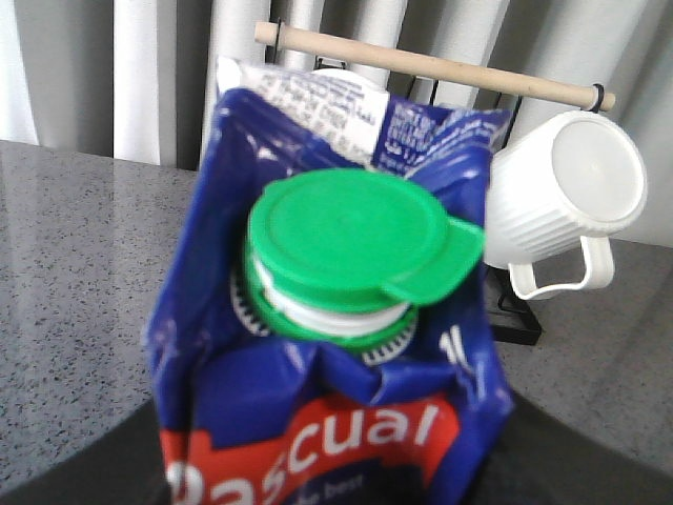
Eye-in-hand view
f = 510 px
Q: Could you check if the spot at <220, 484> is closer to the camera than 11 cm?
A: Yes
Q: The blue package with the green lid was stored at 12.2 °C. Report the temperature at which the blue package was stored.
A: The blue package was stored at 12.2 °C.
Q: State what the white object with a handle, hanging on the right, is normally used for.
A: Holding drinks
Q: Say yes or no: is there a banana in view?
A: No
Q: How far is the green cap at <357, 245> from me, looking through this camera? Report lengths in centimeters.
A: 6.8
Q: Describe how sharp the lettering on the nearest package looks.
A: Slightly blurry
